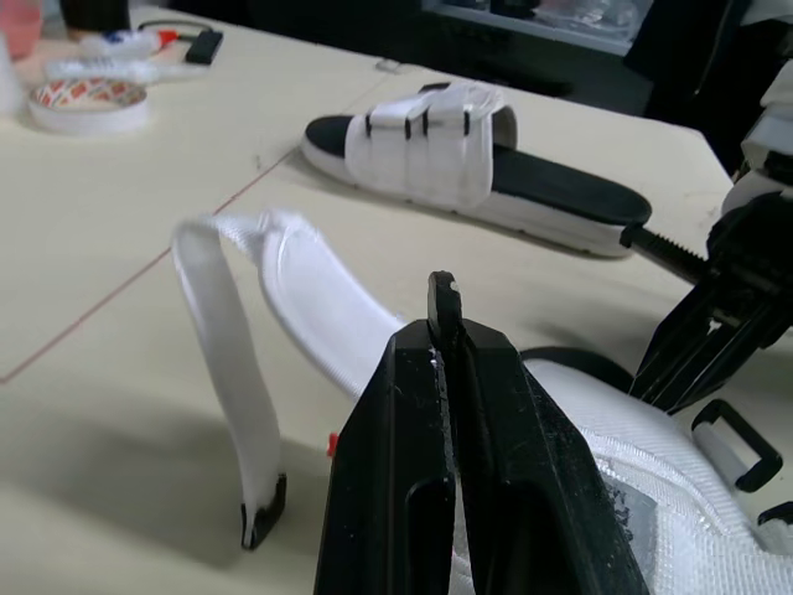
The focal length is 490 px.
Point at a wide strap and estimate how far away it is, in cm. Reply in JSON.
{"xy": [423, 148], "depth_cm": 32.9}
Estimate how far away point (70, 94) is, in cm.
39.8
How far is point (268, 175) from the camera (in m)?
0.371
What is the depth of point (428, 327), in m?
0.088
